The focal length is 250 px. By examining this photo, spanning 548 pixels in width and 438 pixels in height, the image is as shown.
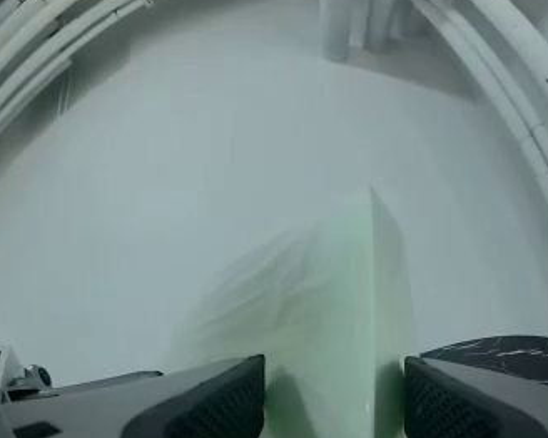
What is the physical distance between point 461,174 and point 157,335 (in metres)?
1.334

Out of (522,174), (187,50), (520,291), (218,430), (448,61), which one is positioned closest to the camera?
(218,430)

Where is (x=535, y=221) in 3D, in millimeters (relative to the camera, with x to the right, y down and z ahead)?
(1027, -13, 676)

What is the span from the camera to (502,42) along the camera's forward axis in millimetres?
475

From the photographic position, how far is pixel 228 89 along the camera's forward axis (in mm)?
1077

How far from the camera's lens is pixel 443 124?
0.846 m

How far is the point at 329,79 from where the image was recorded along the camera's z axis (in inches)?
38.92

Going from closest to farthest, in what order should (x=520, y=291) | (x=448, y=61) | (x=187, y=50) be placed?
(x=520, y=291) → (x=448, y=61) → (x=187, y=50)

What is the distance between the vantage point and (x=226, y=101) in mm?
1064

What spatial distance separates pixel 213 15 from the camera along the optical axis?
122.8cm

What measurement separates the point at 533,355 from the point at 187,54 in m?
1.760

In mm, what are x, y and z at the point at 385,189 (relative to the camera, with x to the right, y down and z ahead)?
(395, -111, 848)

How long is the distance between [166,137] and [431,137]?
1104 millimetres

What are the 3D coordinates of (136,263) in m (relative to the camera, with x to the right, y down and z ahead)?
(-0.564, 0.169, 0.996)

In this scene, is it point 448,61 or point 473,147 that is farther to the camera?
point 448,61

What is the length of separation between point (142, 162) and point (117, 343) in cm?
76.6

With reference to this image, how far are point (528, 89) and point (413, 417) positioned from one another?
85.9 cm

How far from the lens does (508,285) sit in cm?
66.2

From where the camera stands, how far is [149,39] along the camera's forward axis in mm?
1292

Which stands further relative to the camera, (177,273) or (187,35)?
(187,35)

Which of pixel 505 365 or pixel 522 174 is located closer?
pixel 505 365

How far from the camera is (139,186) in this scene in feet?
3.499

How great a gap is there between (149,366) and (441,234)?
123.7cm
